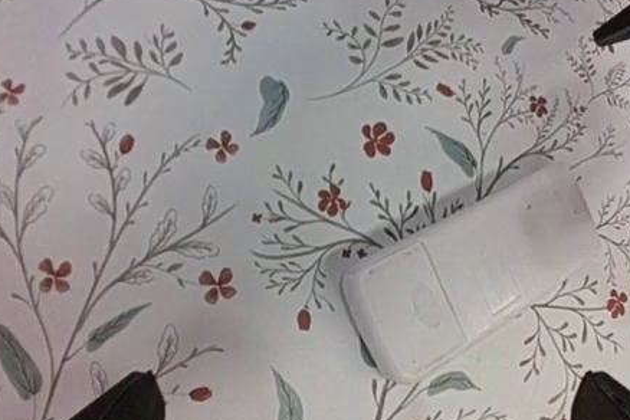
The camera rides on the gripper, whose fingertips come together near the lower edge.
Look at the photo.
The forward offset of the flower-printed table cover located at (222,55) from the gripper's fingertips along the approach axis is 14 centimetres.
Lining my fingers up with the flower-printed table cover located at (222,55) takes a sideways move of 6 centimetres left.
